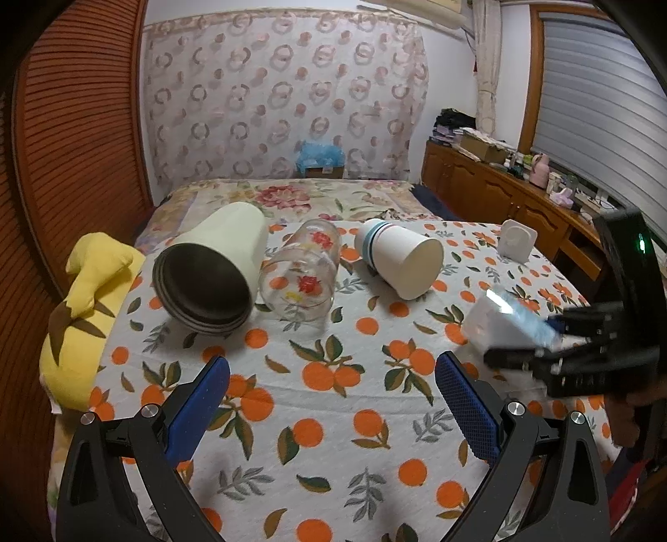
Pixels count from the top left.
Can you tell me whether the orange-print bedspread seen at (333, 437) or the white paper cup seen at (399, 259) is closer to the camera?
The orange-print bedspread
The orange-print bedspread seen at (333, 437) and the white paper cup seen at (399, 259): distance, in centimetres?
16.3 cm
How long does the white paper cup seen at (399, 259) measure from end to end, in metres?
0.100 m
